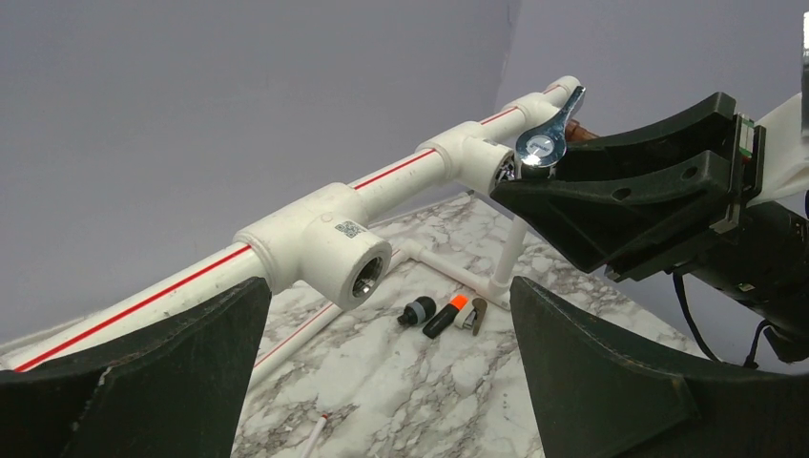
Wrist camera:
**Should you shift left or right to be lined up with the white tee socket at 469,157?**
Right.

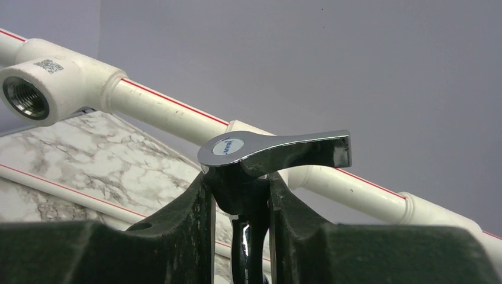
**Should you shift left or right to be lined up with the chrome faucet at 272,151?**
Right.

